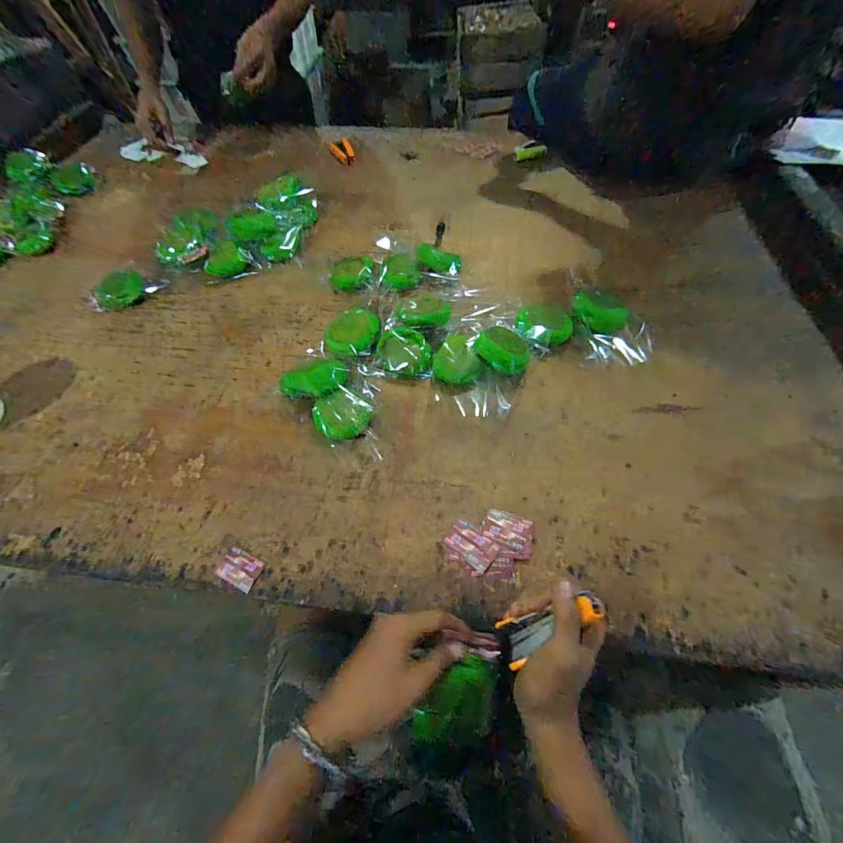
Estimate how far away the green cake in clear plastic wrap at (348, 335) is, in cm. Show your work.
Endpoints: (324, 332), (381, 332)
Physical size ≈ 9.1 cm
Apparent size = 381 − 324 = 57 px
Focal length ≈ 380 px
Distance = focal length × physical size ÷ apparent size = 380 × 9.1 ÷ 57 = 60.7 cm
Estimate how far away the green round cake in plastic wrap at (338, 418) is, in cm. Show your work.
Endpoints: (310, 413), (373, 413)
Physical size ≈ 8.7 cm
Apparent size = 373 − 310 = 63 px
Distance = focal length × physical size ÷ apparent size = 380 × 8.7 ÷ 63 = 52.5 cm
